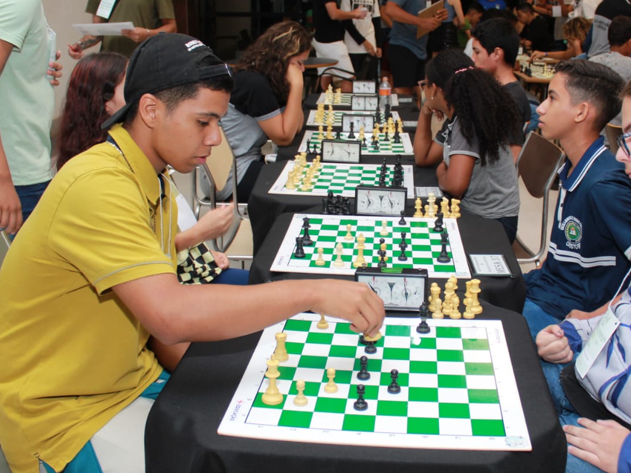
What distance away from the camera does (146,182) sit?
4.78 ft

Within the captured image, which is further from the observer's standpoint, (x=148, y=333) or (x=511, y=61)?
(x=511, y=61)

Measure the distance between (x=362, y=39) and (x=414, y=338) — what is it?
5590mm

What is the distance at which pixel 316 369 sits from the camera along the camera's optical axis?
1.40 meters

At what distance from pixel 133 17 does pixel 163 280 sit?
3944 mm

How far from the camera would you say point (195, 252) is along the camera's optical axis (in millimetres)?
2376

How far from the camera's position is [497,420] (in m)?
1.21

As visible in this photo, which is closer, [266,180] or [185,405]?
[185,405]

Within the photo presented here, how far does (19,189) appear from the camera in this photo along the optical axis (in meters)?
2.47

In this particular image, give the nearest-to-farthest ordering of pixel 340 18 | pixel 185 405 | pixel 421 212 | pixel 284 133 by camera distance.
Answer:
1. pixel 185 405
2. pixel 421 212
3. pixel 284 133
4. pixel 340 18

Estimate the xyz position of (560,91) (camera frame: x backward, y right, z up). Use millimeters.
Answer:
(-2192, 832, 493)

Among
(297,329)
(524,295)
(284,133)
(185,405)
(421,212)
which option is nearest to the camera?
(185,405)

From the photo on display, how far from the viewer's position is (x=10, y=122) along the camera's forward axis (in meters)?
2.37

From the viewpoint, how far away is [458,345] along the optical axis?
148 centimetres

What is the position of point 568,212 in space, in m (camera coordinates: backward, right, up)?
(-2.09, 0.82, 0.08)

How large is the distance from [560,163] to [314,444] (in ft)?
7.13

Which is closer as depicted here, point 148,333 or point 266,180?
point 148,333

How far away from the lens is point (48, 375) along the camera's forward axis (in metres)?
1.41

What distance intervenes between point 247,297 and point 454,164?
5.16 feet

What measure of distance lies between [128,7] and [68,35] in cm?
151

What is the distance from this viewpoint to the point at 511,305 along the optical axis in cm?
191

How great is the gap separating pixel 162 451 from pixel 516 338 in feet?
2.63

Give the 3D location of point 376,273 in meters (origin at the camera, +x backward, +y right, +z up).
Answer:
(-1.61, 0.15, -0.09)
